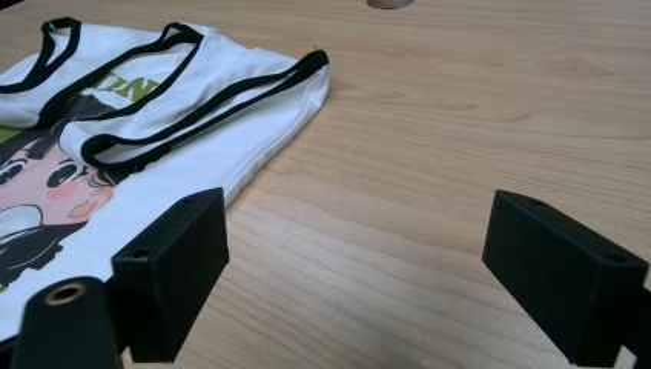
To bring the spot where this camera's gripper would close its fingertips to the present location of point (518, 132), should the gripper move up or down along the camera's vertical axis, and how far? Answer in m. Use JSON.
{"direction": "up", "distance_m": 0.039}

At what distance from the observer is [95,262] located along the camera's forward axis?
6.56 inches

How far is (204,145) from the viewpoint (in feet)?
0.719

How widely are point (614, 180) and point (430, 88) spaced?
0.120 m

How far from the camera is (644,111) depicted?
197 millimetres

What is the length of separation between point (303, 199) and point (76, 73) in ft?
0.820

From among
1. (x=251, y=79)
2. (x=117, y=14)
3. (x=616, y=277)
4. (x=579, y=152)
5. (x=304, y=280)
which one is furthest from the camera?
(x=117, y=14)

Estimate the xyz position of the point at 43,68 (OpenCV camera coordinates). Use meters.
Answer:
(-0.259, -0.108, 0.306)

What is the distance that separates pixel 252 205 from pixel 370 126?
0.298ft

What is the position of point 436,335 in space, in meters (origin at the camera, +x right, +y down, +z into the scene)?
(0.044, 0.058, 0.129)

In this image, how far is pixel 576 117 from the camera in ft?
0.657

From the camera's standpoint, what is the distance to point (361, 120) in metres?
0.222

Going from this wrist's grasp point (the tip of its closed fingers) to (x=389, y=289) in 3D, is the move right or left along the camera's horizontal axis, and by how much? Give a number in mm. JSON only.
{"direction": "right", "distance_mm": 19}

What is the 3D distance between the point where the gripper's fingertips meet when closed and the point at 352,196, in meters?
0.068

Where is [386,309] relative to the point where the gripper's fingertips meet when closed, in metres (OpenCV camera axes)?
(0.017, 0.043, 0.025)

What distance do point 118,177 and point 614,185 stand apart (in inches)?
10.89

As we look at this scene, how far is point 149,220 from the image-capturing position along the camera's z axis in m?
0.181

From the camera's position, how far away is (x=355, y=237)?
162mm

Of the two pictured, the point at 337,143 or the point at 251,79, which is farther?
the point at 251,79

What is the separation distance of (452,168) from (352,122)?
0.072 m

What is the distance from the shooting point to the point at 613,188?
6.46 inches

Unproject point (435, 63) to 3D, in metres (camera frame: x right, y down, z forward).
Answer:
(0.086, -0.094, 0.257)

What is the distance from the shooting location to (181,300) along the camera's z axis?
0.239ft

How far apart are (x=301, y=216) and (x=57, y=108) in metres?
0.220

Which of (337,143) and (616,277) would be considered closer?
(616,277)

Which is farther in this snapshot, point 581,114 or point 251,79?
point 251,79

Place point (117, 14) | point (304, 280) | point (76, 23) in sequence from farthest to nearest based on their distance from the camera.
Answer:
point (117, 14), point (76, 23), point (304, 280)
